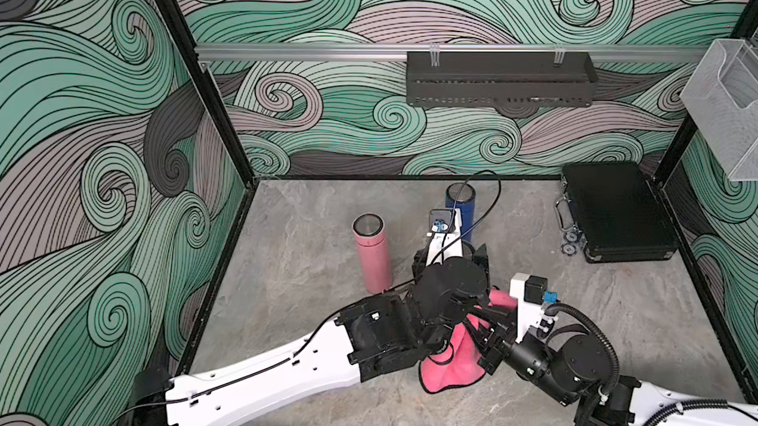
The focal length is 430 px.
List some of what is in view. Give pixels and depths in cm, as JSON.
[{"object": "metal rings on case", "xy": [566, 216], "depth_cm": 114.6}]
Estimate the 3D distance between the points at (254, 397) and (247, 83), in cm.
84.8
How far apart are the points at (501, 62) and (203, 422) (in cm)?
86.2
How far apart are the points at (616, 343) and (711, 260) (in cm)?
36.9
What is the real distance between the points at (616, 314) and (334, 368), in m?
0.731
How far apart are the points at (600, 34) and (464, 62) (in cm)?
30.6
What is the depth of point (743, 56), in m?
0.904
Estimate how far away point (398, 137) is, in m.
1.173
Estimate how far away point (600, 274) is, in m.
1.034
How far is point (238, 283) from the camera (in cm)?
101.7
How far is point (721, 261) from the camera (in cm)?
102.6
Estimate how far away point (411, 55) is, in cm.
94.6
